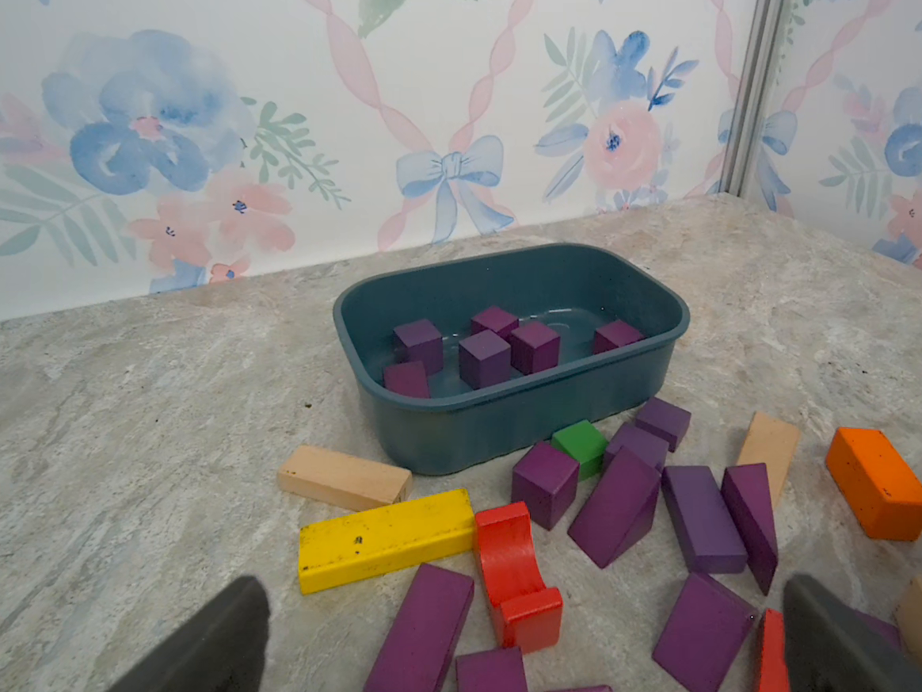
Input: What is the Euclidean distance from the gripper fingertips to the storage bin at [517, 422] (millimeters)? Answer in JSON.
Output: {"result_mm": 236}
